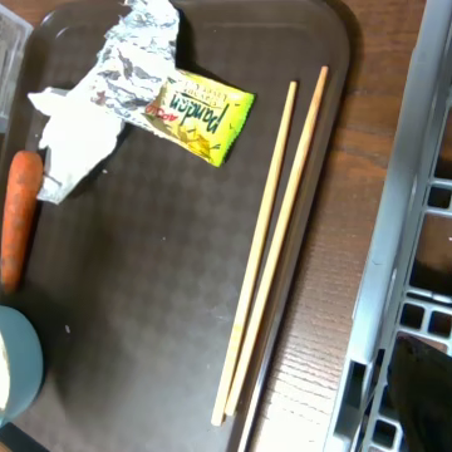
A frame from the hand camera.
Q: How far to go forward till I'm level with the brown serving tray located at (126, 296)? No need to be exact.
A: About 203 mm
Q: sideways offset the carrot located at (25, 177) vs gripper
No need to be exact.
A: Left 143 mm
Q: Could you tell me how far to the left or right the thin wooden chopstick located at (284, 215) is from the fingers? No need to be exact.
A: Right 66 mm
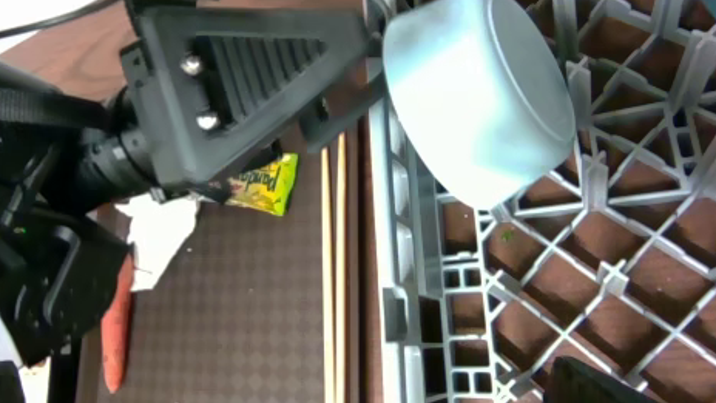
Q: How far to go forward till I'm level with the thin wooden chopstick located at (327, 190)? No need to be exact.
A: About 314 mm
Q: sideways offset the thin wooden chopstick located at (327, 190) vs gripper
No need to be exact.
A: Right 29 mm
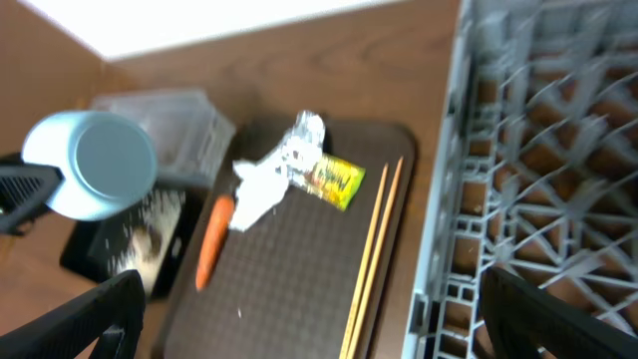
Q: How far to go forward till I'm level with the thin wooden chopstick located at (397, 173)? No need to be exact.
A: About 292 mm
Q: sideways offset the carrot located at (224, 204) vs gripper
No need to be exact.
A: Left 137 mm
